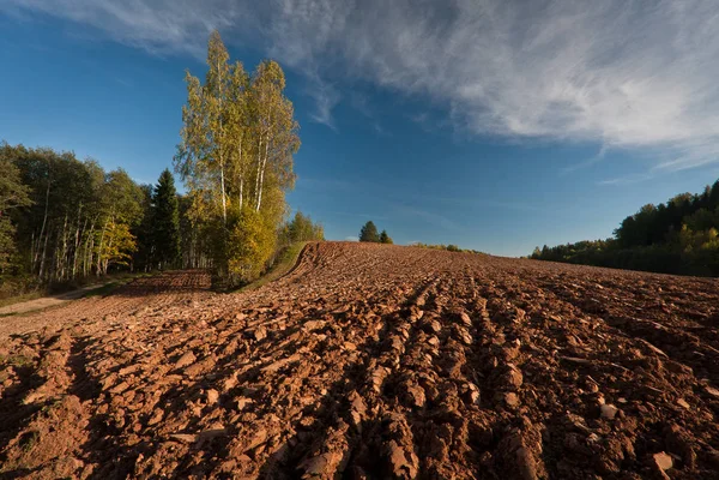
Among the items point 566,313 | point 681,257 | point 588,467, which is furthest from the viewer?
point 681,257

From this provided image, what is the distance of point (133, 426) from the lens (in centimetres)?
320

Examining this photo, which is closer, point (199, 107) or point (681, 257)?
point (199, 107)

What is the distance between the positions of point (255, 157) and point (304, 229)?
37.0 m

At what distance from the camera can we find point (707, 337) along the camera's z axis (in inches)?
182

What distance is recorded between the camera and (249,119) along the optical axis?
754 inches

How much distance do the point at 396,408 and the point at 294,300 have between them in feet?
21.9

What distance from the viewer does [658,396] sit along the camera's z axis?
10.4 feet

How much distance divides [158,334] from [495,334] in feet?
23.8

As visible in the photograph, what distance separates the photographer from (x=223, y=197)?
1672cm

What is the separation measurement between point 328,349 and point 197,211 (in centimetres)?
1493

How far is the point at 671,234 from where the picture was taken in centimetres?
4744

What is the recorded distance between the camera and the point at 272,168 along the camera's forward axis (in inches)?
844

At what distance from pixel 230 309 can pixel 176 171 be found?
12.3 meters

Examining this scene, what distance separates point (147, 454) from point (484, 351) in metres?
4.59

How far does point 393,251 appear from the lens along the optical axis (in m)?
29.7

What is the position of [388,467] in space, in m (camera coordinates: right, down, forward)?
(0.26, 2.04, 2.52)

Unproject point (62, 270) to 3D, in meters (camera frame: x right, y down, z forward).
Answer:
(-29.16, 3.00, 27.62)

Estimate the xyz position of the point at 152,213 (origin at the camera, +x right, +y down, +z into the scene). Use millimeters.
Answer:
(-30576, -3988, 41562)

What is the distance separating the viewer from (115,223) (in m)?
33.3

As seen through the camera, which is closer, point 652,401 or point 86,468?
point 86,468

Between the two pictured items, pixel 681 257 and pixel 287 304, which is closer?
pixel 287 304

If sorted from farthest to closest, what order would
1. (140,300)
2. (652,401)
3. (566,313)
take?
(140,300)
(566,313)
(652,401)
